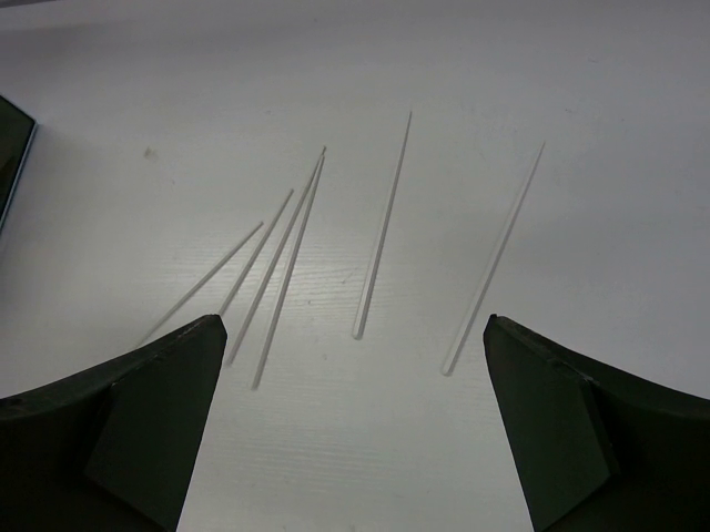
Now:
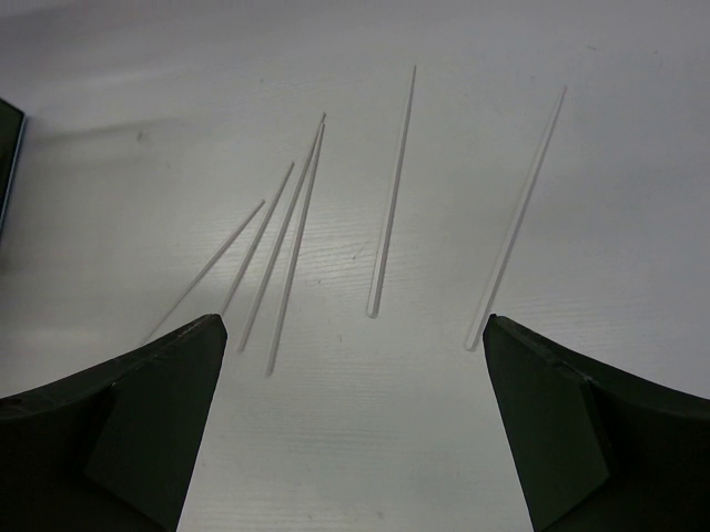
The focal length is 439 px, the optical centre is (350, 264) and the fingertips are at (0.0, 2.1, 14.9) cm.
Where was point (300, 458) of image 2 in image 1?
[278, 469]
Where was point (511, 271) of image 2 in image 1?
[488, 303]
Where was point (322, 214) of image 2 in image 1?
[316, 239]
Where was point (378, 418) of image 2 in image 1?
[357, 434]
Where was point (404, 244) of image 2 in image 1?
[391, 272]
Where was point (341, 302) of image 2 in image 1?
[328, 322]
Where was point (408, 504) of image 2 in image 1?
[380, 520]
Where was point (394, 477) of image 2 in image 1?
[368, 492]
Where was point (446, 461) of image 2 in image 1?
[419, 479]
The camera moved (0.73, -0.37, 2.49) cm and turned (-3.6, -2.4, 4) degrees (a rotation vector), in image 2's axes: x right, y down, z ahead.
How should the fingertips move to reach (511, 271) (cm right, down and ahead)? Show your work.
Match in image 1: (488, 303)
Lens distortion: small
With the camera's turn undone = (488, 303) rotated by (3.6, 2.4, -4) degrees = (509, 265)
Parallax in y = 265 − 271 = -6 px, too small to triangulate
Depth by eye ≈ 33.2 cm
Right of the camera = (x − centre x) × depth ÷ focal length = (511 − 350) × 33.2 ÷ 439 = 12.2 cm
Down from the camera = (y − centre y) × depth ÷ focal length = (271 − 264) × 33.2 ÷ 439 = 0.5 cm
From the fingertips = (right, down, depth) − fingertips = (12.2, 0.5, 33.2) − (0.0, 2.1, 14.9) = (12.2, -1.6, 18.3) cm
Between the fingers? no
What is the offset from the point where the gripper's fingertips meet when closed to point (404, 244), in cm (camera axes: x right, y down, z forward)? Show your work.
Match in image 1: (391, 272)
Lens distortion: small
With the camera's turn undone = (391, 272) rotated by (3.6, 2.4, -4) degrees = (409, 241)
Parallax in x = 409 − 404 = 5 px, too small to triangulate
Depth by eye ≈ 35.8 cm
Right of the camera = (x − centre x) × depth ÷ focal length = (404 − 350) × 35.8 ÷ 439 = 4.4 cm
Down from the camera = (y − centre y) × depth ÷ focal length = (244 − 264) × 35.8 ÷ 439 = -1.6 cm
From the fingertips = (right, down, depth) − fingertips = (4.4, -1.6, 35.8) − (0.0, 2.1, 14.9) = (4.4, -3.7, 20.9) cm
Between the fingers? no
